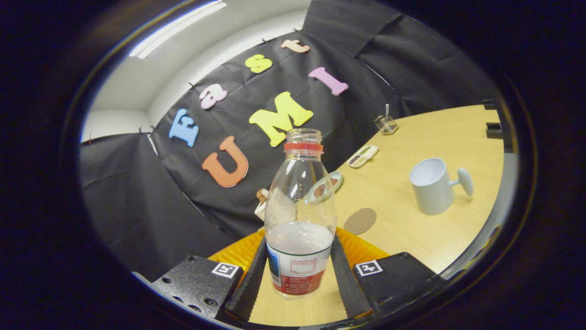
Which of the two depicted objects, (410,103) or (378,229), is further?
(410,103)

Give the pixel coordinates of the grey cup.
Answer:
(430, 185)

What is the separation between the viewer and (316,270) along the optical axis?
0.097 m

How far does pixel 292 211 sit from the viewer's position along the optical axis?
9.7 cm

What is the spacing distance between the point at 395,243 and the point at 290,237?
251mm

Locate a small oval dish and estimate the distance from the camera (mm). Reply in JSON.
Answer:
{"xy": [328, 183], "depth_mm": 108}

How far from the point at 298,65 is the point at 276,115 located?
1.701 ft

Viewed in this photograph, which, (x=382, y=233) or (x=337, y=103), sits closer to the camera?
(x=382, y=233)

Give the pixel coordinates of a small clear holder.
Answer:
(386, 123)

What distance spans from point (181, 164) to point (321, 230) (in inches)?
46.59

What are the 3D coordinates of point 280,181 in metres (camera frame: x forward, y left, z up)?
(0.105, 0.012, -0.009)

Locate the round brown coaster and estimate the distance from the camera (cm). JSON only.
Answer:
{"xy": [360, 221], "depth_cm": 35.3}

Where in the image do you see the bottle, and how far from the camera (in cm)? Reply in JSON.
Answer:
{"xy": [300, 220], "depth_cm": 9.6}

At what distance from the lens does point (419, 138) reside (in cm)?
45.5

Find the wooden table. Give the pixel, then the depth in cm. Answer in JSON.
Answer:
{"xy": [412, 229], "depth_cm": 20.7}

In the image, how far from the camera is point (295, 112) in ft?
2.870

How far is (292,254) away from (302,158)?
0.079m

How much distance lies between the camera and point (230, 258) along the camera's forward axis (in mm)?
79

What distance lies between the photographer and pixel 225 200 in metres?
0.911

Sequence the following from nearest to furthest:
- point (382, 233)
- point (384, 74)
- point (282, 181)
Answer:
point (282, 181) → point (382, 233) → point (384, 74)

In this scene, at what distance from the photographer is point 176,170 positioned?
85.0 cm

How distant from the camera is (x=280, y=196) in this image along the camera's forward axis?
10.1 centimetres

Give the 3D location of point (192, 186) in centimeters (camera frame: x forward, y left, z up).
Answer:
(87.7, 74.7, -13.0)
